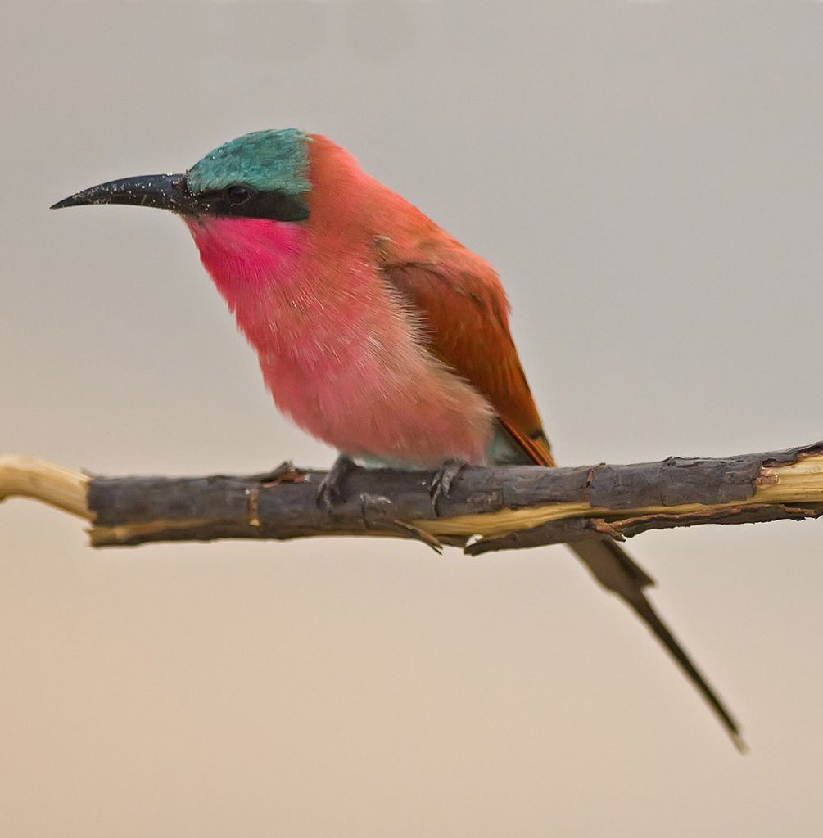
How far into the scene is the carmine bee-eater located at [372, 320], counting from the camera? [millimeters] Estimated at 487mm.
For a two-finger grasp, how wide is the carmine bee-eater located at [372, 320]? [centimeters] Somewhere near 6.8cm.
